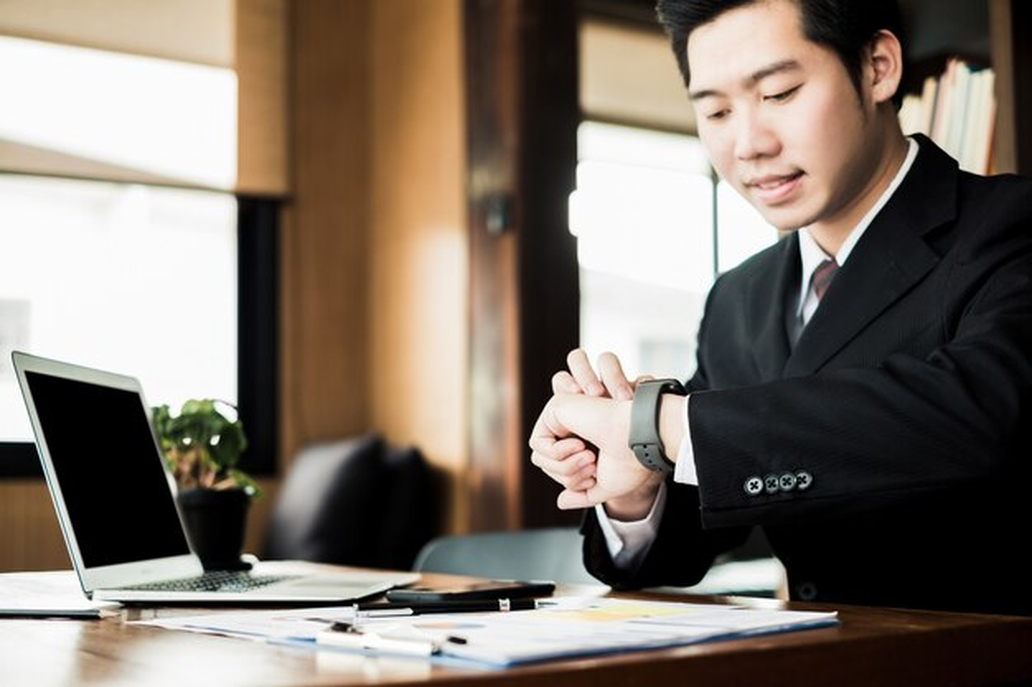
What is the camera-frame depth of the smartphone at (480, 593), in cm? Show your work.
Edges: (385, 596), (555, 587)
Actual span parallel to the image plane ≈ 18.6 cm
Apparent span = √((555 - 385)² + (596 - 587)²) = 170 px
Focal length ≈ 1240 px
Depth = focal length · actual span / apparent span = 1240 · 18.6 / 170 = 135.7 cm
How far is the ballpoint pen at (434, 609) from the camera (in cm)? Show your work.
Edges: (353, 610), (537, 604)
Actual span parallel to the image plane ≈ 16.7 cm
Apparent span = √((537 - 353)² + (610 - 604)²) = 184 px
Depth = focal length · actual span / apparent span = 1240 · 16.7 / 184 = 112.5 cm
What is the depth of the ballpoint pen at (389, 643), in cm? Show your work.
Edges: (319, 632), (441, 652)
Actual span parallel to the image plane ≈ 8.9 cm
Apparent span = √((441 - 319)² + (652 - 632)²) = 124 px
Depth = focal length · actual span / apparent span = 1240 · 8.9 / 124 = 89.0 cm
